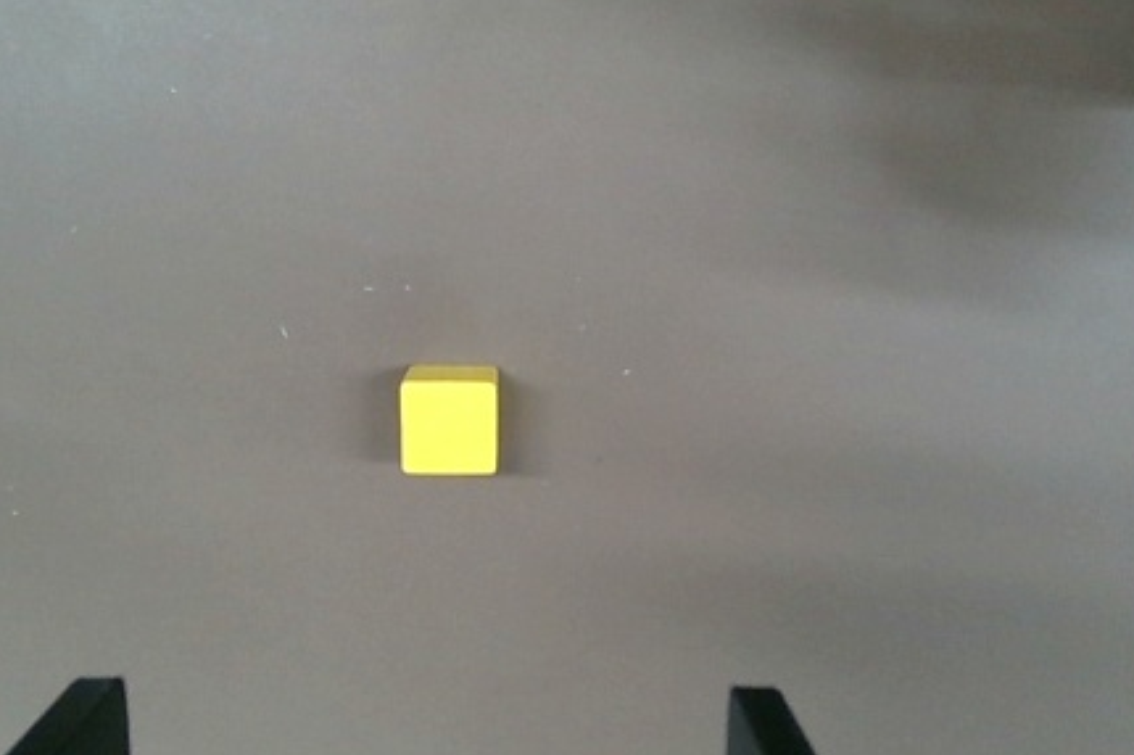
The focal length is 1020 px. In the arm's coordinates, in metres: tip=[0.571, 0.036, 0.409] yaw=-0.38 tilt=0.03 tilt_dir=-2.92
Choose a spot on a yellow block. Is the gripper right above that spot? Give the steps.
Yellow block: pixel (449, 402)
Going straight down, the gripper lands at: (494, 350)
Gap right in the image ≈ -0.022 m
Gap up in the image ≈ -0.020 m
Image right, in the arm's axes = (cos(yaw), sin(yaw)) = (cos(-0.38), sin(-0.38)) = (0.929, -0.371)
Image up, in the arm's axes = (-sin(yaw), cos(yaw)) = (0.371, 0.929)
Move = gap right · image right + gap up · image up = -0.022 · (0.929, -0.371) + (-0.020) · (0.371, 0.929) = (-0.028, -0.010) m
Target = tip + move = (0.571, 0.036) + (-0.028, -0.010) = (0.543, 0.026) m
Distance to move = √((-0.028)² + (-0.010)²) = 0.030 m
Lined up (within 0.02 m)? 0.030 ≥ 0.02, so no
